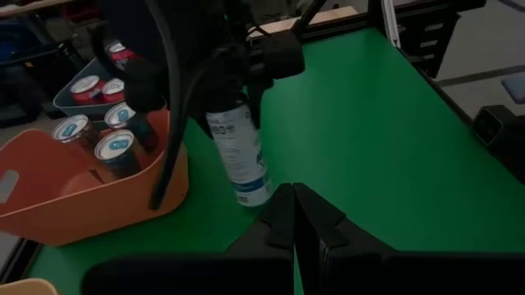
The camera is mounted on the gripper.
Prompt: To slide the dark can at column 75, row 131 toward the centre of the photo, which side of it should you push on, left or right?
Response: left

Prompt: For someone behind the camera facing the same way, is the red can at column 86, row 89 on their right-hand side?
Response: no

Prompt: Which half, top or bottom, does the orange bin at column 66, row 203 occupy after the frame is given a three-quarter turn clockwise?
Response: bottom

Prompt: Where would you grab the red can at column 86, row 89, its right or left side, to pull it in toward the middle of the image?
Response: right

